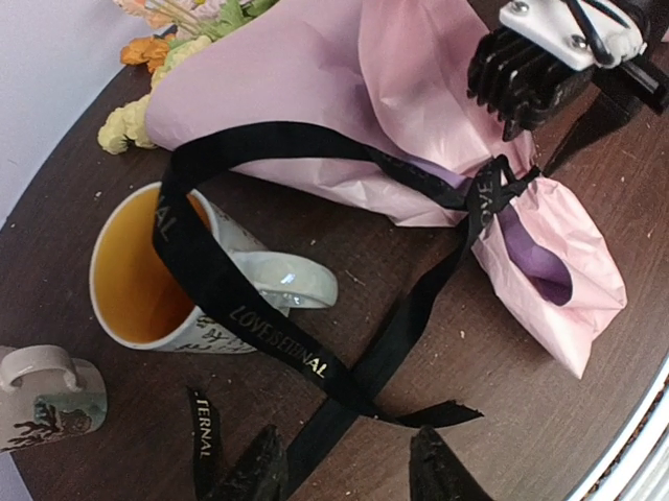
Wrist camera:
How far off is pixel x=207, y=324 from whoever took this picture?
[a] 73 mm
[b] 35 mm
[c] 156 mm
c
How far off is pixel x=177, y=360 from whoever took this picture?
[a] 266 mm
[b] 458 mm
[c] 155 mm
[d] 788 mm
a
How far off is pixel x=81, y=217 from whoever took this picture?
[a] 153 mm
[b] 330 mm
b
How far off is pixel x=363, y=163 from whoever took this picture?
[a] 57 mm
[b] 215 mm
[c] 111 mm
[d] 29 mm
b
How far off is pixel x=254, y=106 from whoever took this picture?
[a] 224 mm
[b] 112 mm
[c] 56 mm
a
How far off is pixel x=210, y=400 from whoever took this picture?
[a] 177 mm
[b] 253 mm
b
